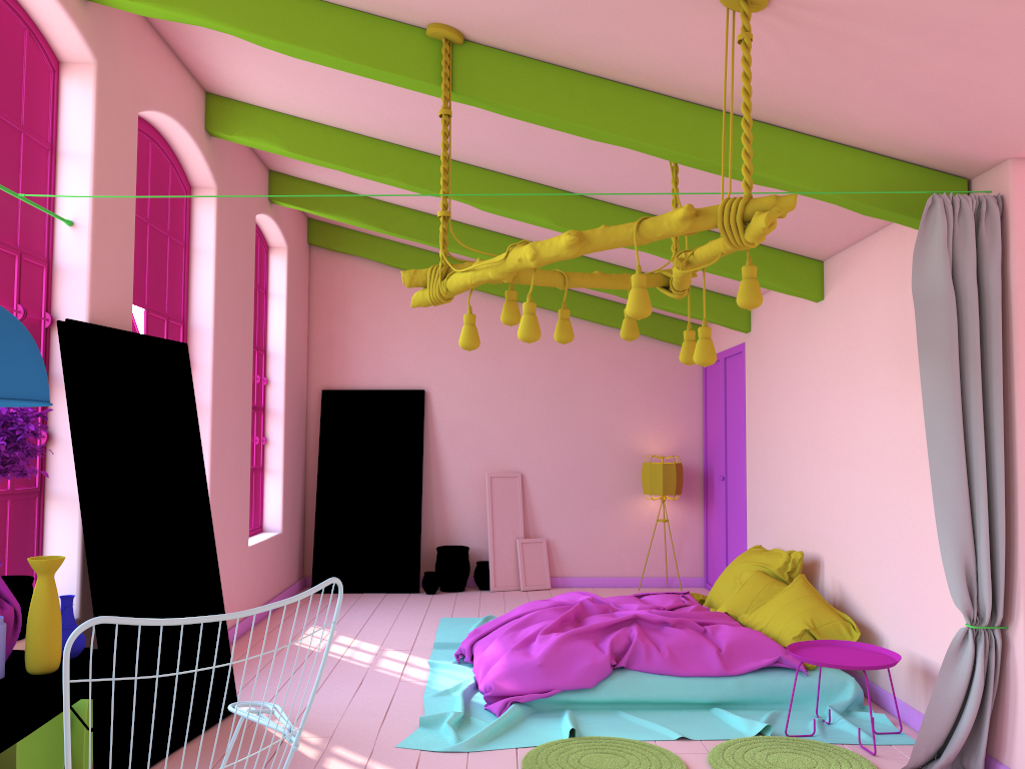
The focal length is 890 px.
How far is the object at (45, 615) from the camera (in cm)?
301.6
